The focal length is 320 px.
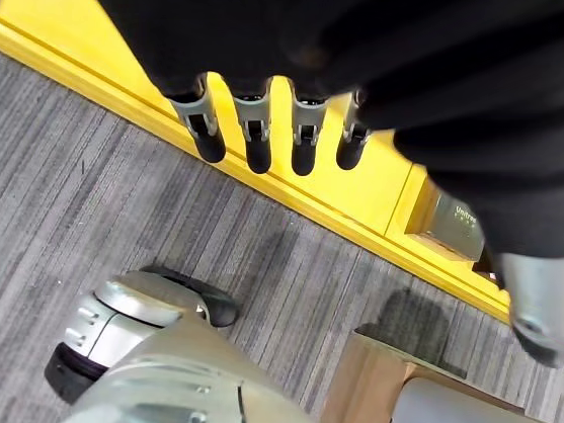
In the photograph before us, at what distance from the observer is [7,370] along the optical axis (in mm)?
473

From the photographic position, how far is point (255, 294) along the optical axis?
1.918ft

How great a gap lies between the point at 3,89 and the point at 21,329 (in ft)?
1.222

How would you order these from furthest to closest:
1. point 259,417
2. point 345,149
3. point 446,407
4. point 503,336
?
point 503,336
point 446,407
point 345,149
point 259,417

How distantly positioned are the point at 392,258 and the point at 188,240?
34.8 cm

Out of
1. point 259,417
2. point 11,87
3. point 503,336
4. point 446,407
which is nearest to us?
point 259,417

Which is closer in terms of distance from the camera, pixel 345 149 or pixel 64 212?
pixel 345 149

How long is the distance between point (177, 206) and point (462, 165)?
548mm

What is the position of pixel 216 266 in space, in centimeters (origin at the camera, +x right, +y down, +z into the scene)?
(-11.9, 10.0, 57.1)

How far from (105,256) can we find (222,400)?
478 mm

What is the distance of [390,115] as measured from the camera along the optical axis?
6.7 cm

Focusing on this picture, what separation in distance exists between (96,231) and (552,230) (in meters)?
0.587

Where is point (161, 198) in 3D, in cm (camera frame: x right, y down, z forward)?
(-20.8, -2.1, 56.1)

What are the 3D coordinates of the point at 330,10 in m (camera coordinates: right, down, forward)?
(0.008, -0.034, 0.057)

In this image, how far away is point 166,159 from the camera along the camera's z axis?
570 millimetres

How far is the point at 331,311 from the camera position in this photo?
0.617 m

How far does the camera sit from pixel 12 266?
1.627 feet

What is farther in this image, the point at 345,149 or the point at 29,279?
the point at 29,279

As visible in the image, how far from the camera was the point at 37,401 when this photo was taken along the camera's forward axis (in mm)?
475

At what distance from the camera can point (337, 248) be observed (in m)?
0.634

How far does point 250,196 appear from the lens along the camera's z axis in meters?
0.601

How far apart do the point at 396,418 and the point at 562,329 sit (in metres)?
0.532

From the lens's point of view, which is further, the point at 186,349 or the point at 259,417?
the point at 186,349
